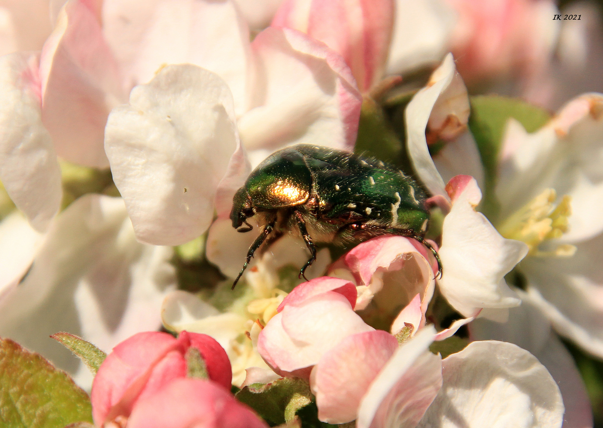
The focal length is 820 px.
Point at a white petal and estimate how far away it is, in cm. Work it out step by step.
Position in the image: (171, 153)
Edges: (157, 243), (188, 64)
Span in the image = √((188 − 157)² + (243 − 64)²) = 182 px
Real span ≈ 1.6 cm
Depth = focal length × real span ÷ span in the image = 820 × 1.6 ÷ 182 = 7.2 cm
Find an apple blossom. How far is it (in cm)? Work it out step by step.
Position in the image: (151, 370)
Edges: (91, 393), (219, 345)
Span in the image = √((219 − 91)² + (393 − 345)²) = 137 px
Real span ≈ 1.1 cm
Depth = focal length × real span ÷ span in the image = 820 × 1.1 ÷ 137 = 6.6 cm
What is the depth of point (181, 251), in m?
0.085
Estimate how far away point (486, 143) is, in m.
0.102
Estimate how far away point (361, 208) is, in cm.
7.5
